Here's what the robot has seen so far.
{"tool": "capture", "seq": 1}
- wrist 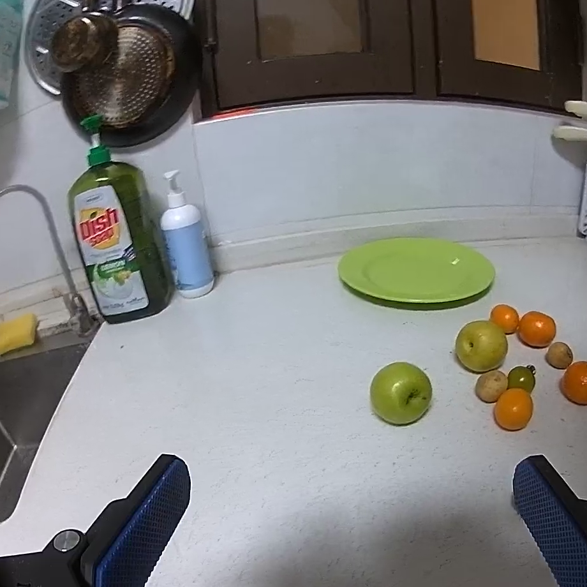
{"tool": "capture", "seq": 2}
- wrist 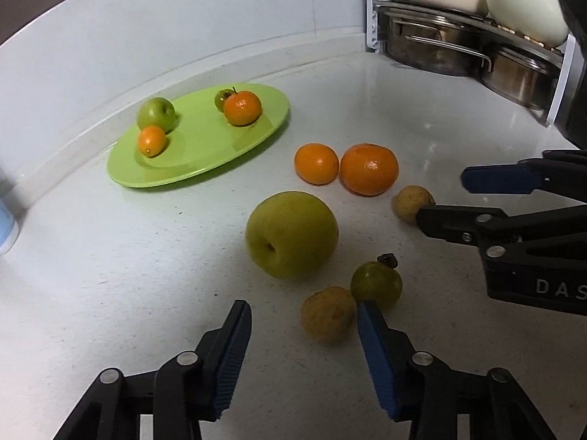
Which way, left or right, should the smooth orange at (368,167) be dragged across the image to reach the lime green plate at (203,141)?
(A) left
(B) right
A
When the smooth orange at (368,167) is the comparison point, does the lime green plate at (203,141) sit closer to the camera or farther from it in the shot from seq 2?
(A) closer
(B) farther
B
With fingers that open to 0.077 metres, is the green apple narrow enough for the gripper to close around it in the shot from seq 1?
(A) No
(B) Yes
B
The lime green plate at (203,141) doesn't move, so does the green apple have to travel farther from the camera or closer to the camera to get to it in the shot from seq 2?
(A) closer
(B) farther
B
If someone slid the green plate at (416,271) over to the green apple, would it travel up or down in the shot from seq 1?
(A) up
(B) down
B
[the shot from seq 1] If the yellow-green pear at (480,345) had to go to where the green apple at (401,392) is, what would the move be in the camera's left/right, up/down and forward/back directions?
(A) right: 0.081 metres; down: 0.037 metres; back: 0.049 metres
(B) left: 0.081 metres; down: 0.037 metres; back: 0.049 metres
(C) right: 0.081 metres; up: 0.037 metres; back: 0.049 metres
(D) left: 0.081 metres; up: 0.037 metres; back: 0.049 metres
B
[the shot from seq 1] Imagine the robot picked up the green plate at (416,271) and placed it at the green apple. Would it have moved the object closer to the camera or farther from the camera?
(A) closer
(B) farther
A
